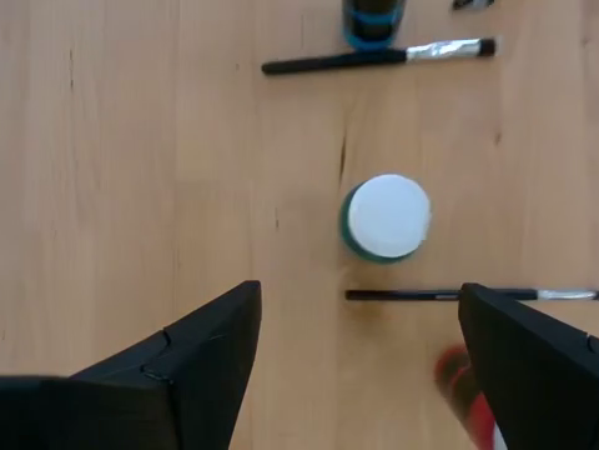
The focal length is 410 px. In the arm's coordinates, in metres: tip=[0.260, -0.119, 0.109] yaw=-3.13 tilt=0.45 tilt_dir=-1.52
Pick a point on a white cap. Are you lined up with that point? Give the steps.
White cap: at (387, 219)
Spot straight below the gripper: (345, 284)
Error right in the image ~ 0.010 m
Error up in the image ~ 0.024 m
Image right, in the arm's axes = (cos(yaw), sin(yaw)) = (cos(-3.13), sin(-3.13)) = (-1.000, -0.012)
Image up, in the arm's axes = (-sin(yaw), cos(yaw)) = (0.012, -1.000)
Move = error right * image right + error up * image up = 0.010 * (-1.000, -0.012) + 0.024 * (0.012, -1.000) = (-0.010, -0.024) m
New position = tip + move = (0.260, -0.119) + (-0.010, -0.024) = (0.250, -0.143) m
Length of the move = sqrt((-0.010)**2 + (-0.024)**2) = 0.026 m
Lined up (within 0.02 m)? 0.026 >= 0.02, so no
